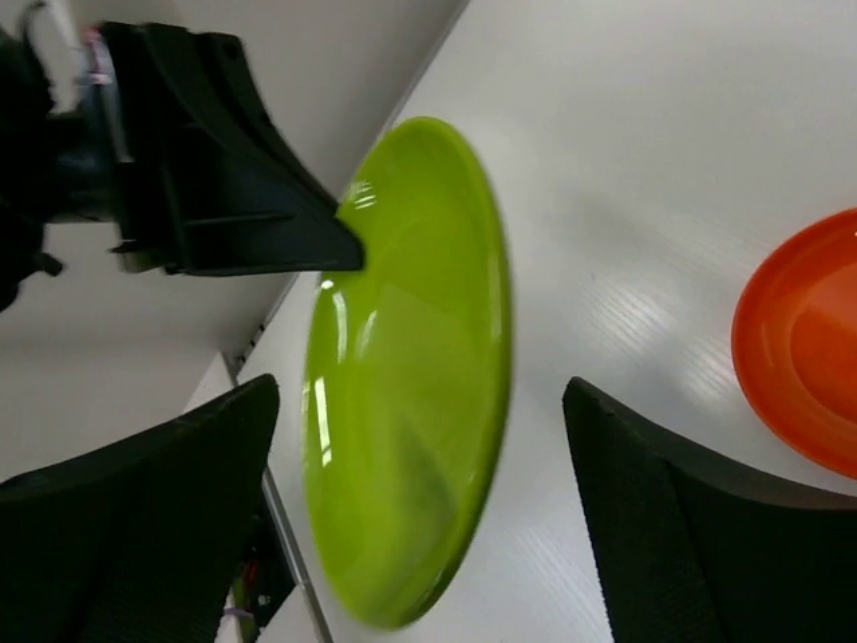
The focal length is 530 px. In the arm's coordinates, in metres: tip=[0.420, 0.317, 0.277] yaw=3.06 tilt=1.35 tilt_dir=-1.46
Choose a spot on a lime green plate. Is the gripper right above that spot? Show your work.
Lime green plate: at (409, 354)
Going straight down, the gripper lands at: (444, 392)
Offset right in the picture ≈ -0.022 m
Offset up in the picture ≈ 0.019 m
Picture right, in the arm's axes = (cos(yaw), sin(yaw)) = (cos(3.06), sin(3.06)) = (-0.997, 0.082)
Picture up, in the arm's axes = (-sin(yaw), cos(yaw)) = (-0.082, -0.997)
Move = offset right · picture right + offset up · picture up = -0.022 · (-0.997, 0.082) + 0.019 · (-0.082, -0.997) = (0.020, -0.021) m
New position = tip + move = (0.420, 0.317) + (0.020, -0.021) = (0.440, 0.296) m
Length of the move = √(0.020² + (-0.021)²) = 0.029 m
Lined up (within 0.02 m)? 0.029 ≥ 0.02, so no
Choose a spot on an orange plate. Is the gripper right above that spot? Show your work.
Orange plate: at (796, 315)
Going straight down, the gripper lands at: (444, 392)
Offset right in the picture ≈ 0.073 m
Offset up in the picture ≈ 0.080 m
Picture right, in the arm's axes = (cos(yaw), sin(yaw)) = (cos(3.06), sin(3.06)) = (-0.997, 0.082)
Picture up, in the arm's axes = (-sin(yaw), cos(yaw)) = (-0.082, -0.997)
Move = offset right · picture right + offset up · picture up = 0.073 · (-0.997, 0.082) + 0.080 · (-0.082, -0.997) = (-0.079, -0.074) m
New position = tip + move = (0.420, 0.317) + (-0.079, -0.074) = (0.341, 0.243) m
Length of the move = √((-0.079)² + (-0.074)²) = 0.108 m
Lined up (within 0.02 m)? 0.108 ≥ 0.02, so no
